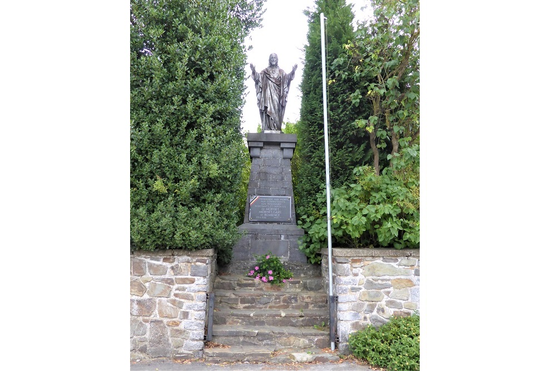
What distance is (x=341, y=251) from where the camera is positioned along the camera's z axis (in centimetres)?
449

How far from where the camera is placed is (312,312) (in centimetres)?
479

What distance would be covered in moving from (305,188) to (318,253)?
1.30 metres

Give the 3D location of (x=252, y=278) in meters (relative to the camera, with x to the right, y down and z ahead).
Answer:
(-0.34, 1.27, 5.27)

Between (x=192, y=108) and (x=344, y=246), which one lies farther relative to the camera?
(x=344, y=246)

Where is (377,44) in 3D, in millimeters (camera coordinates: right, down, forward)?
(1462, -2060, 5664)

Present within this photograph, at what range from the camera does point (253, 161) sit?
22.0ft

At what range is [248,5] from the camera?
522 cm

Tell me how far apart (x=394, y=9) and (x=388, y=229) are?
2.92m

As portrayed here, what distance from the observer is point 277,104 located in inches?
277

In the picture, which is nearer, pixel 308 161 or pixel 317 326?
pixel 317 326

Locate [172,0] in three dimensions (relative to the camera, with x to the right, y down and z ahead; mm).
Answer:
(-1189, -2089, 4363)

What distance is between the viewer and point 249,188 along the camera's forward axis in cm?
656

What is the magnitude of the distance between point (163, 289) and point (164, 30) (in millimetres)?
2896

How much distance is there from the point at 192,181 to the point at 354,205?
6.33 ft

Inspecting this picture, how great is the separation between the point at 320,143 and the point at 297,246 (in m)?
1.83

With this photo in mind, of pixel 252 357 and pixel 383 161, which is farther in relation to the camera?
pixel 383 161

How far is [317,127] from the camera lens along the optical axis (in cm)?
668

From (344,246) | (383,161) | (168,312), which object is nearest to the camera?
(168,312)

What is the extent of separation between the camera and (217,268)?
218 inches

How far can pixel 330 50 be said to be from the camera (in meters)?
6.51

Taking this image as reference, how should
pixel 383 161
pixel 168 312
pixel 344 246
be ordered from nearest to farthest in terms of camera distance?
1. pixel 168 312
2. pixel 344 246
3. pixel 383 161

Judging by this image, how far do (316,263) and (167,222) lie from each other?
103 inches
